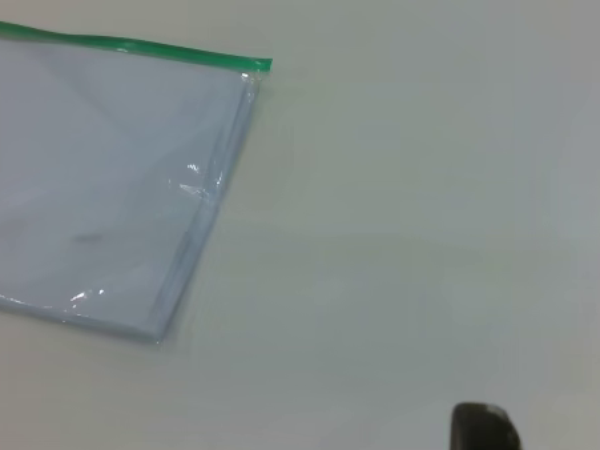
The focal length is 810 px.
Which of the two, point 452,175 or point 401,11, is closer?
point 452,175

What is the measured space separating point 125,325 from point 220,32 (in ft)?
0.859

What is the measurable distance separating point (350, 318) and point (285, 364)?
5.2cm

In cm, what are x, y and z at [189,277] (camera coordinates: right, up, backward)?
(-7.2, -3.5, -53.1)

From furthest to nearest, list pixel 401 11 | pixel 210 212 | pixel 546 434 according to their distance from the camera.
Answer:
pixel 401 11 → pixel 210 212 → pixel 546 434

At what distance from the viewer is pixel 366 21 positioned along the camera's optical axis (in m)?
0.661

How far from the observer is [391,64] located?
637 mm

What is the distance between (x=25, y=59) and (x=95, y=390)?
0.918 ft

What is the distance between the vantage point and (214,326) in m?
0.512

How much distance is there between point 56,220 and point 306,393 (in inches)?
8.18

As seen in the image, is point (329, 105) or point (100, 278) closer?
point (100, 278)

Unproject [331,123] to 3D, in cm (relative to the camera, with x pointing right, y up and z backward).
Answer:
(2.4, 7.6, -60.3)

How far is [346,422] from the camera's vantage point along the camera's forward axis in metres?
0.480

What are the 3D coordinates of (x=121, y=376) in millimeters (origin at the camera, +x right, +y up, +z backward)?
(-108, -92, -493)

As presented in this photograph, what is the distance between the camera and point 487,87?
62.6 cm

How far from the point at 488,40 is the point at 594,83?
88mm

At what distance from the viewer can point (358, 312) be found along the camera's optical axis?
51.9 cm

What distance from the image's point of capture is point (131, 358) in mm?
499

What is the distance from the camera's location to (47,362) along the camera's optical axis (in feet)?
1.629

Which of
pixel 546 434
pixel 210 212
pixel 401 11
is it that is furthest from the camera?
pixel 401 11

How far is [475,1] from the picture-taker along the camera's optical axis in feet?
2.219

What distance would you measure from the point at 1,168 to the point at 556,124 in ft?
1.323
